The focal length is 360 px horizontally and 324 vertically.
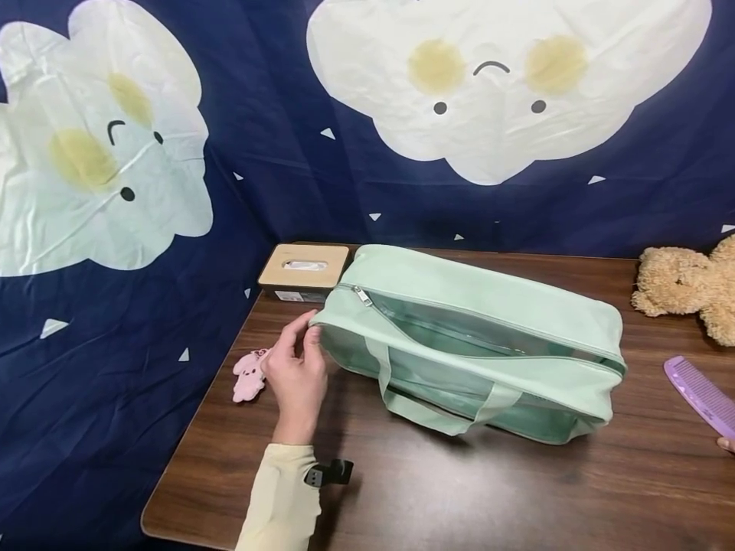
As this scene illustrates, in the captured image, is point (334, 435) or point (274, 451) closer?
point (274, 451)

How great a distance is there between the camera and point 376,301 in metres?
0.67

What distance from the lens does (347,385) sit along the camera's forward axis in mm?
615

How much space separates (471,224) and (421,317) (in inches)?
9.02

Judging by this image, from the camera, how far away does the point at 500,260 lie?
2.347 ft

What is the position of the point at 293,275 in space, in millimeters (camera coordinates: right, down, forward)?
(-142, 0, 735)

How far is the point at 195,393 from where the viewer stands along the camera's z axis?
2.132ft

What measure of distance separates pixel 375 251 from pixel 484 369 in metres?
0.21

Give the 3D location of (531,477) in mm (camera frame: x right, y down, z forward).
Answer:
(227, 312, 474)

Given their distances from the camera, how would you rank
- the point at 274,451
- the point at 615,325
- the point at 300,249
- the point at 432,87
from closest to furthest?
the point at 615,325, the point at 274,451, the point at 432,87, the point at 300,249

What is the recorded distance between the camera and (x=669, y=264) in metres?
0.55

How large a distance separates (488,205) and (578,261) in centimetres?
25.5

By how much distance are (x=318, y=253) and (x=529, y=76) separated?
0.50 meters

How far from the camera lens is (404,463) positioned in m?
0.52

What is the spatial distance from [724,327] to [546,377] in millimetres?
430

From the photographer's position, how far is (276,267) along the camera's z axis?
2.447 feet

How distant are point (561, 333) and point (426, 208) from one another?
0.40 metres

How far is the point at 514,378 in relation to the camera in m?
0.33

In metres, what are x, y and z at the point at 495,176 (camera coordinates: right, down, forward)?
(0.211, -0.182, 0.570)

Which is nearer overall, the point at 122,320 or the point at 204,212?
the point at 122,320

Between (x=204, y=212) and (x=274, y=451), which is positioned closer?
(x=274, y=451)

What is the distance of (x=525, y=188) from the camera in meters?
0.58

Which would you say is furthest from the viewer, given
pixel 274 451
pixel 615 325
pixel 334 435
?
pixel 334 435
